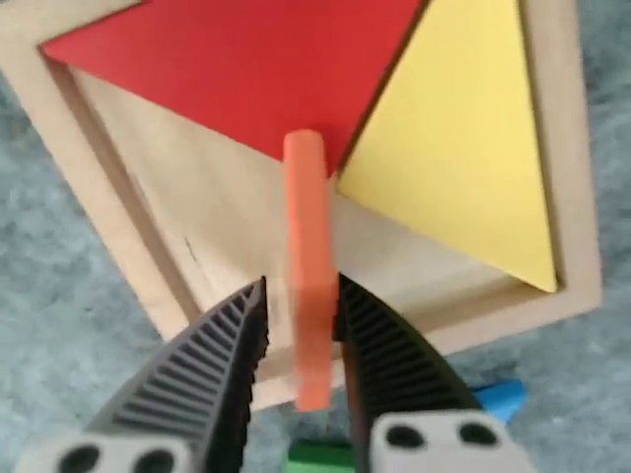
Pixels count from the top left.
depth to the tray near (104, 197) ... 111mm
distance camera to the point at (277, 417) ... 154mm
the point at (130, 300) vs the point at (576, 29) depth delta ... 35mm
